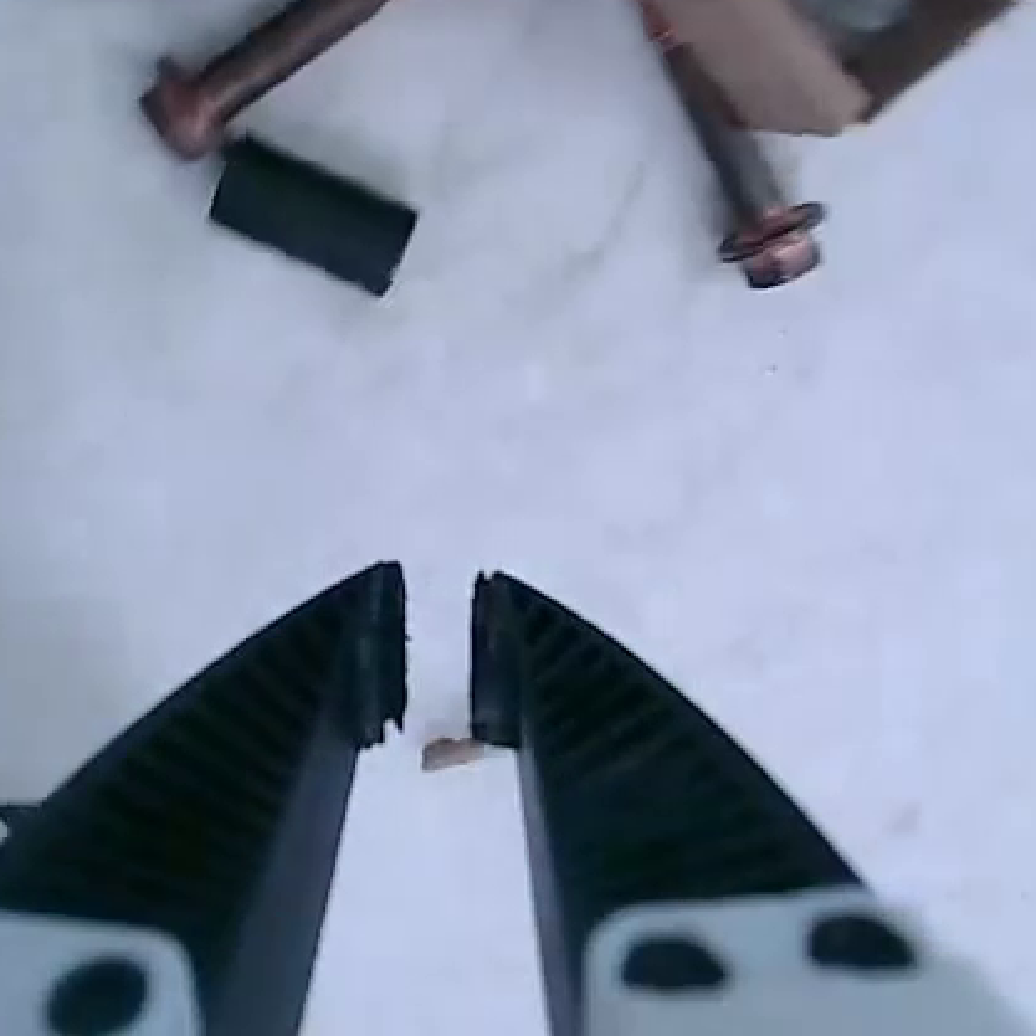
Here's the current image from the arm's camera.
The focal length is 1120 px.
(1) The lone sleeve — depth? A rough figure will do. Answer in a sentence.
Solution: The lone sleeve has a depth from the camera of 197 mm.
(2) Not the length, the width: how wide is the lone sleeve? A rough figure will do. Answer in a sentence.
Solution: The span of the lone sleeve from edge to edge is 17 mm.
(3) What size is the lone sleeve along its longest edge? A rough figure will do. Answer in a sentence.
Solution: Based on the photo, the length of the lone sleeve is estimated at 34 mm.
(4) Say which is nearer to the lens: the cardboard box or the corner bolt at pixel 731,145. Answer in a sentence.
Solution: When the cardboard box and the corner bolt at pixel 731,145 are compared by distance to the camera, the closer is the cardboard box.
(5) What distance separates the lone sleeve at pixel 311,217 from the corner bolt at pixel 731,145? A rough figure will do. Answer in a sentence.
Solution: The direct distance between the lone sleeve and the corner bolt at pixel 731,145 works out to 76 mm.
